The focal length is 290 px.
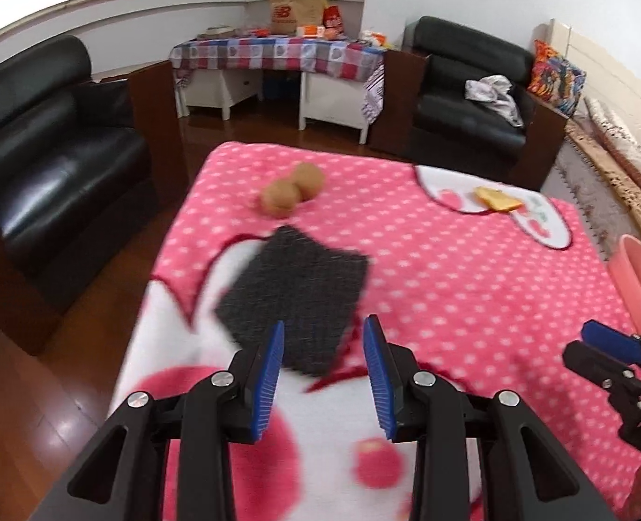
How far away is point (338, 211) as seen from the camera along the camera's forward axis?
0.872ft

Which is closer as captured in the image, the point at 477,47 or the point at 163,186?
the point at 163,186

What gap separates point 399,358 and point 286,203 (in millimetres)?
181

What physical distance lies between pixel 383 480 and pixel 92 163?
92.8 centimetres

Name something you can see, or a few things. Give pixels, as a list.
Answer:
- black foam net [296,303]

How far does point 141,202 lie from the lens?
817 mm

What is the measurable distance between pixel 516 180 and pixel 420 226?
1256 millimetres

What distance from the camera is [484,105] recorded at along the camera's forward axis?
109.8 centimetres

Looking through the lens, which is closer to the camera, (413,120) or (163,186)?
(163,186)

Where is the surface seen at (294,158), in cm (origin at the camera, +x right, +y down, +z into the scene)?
(-2.8, -11.1, 30.0)

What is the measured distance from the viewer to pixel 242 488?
0.357ft

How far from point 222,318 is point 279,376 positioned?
1.94 inches

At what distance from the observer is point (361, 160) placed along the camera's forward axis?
309 mm

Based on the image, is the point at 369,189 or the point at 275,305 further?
the point at 369,189

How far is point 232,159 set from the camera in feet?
0.958

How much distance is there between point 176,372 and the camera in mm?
151

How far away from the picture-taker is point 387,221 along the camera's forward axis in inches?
10.32

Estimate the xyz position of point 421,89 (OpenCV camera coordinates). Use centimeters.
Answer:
(46.0, -77.1, 108.4)
